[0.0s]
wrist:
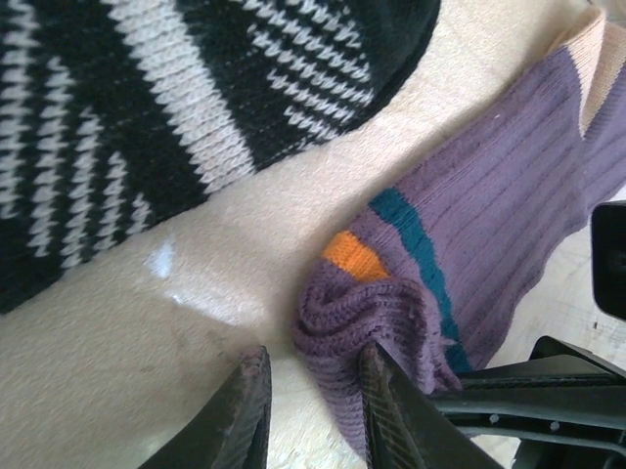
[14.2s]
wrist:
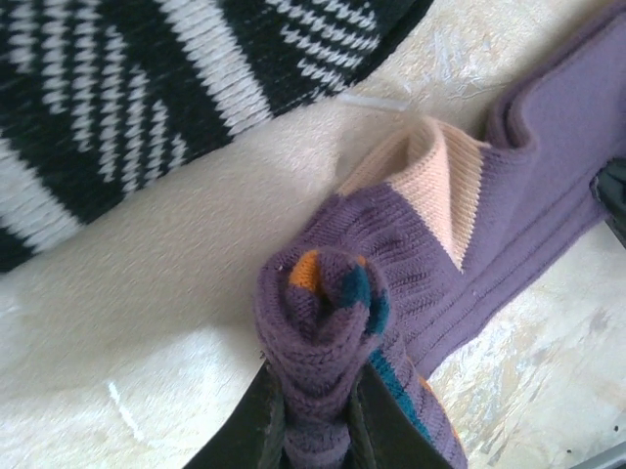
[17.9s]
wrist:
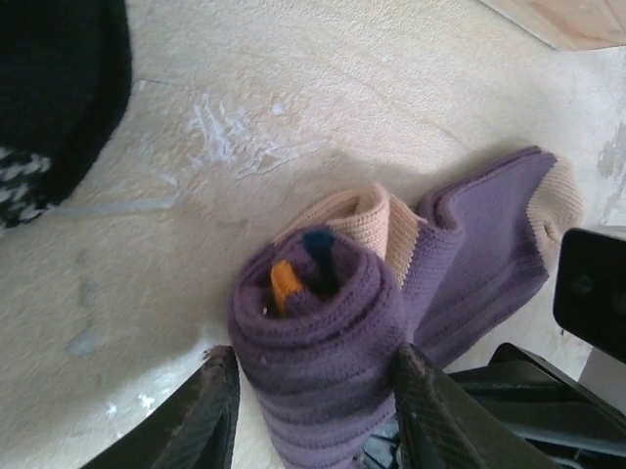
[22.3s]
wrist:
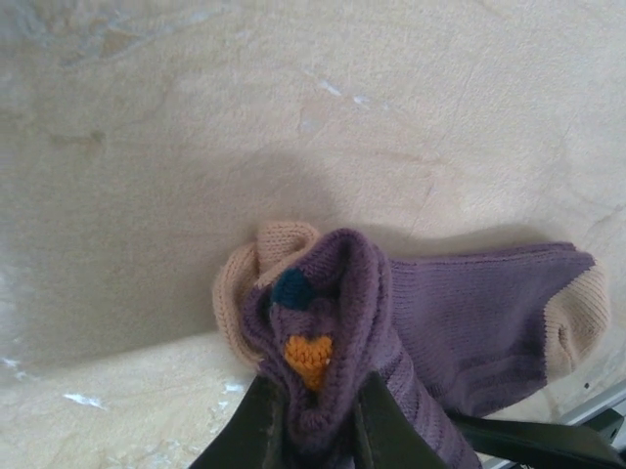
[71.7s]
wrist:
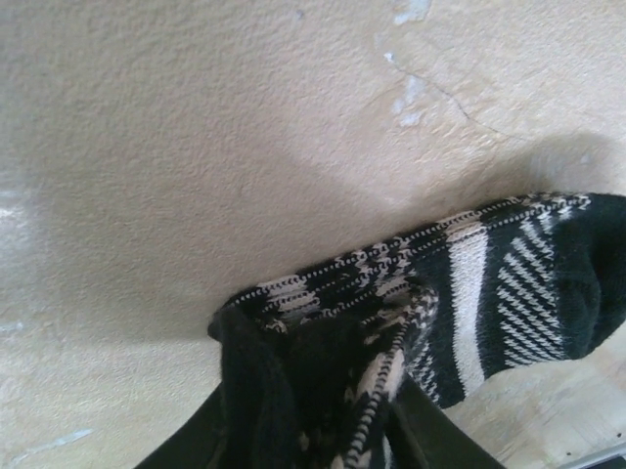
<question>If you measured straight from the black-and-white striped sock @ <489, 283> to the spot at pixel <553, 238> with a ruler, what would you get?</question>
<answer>0.021 metres</answer>
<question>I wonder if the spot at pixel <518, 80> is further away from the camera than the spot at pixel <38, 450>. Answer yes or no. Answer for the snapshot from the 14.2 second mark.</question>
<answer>yes</answer>
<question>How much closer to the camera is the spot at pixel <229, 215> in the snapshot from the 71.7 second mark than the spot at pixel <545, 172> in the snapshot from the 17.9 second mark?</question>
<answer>0.095 metres</answer>
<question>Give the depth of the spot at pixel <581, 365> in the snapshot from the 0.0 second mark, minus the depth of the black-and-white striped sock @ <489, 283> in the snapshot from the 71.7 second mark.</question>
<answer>0.023 metres</answer>
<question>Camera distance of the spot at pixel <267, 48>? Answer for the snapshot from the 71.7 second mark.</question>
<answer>0.068 metres</answer>
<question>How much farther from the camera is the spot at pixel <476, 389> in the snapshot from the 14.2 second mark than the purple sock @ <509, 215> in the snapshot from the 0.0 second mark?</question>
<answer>0.036 metres</answer>
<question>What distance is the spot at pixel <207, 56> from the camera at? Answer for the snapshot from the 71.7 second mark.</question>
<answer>0.065 metres</answer>
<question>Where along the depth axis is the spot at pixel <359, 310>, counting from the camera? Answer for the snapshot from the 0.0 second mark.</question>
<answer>0.095 metres</answer>
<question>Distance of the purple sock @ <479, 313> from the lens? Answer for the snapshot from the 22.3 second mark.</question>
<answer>0.149 metres</answer>
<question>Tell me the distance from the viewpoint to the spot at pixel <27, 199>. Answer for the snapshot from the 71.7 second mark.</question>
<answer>0.066 metres</answer>
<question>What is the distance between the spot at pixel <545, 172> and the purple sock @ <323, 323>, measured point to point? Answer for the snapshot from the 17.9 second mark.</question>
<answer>0.154 metres</answer>
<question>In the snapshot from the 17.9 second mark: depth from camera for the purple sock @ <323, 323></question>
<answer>0.079 metres</answer>
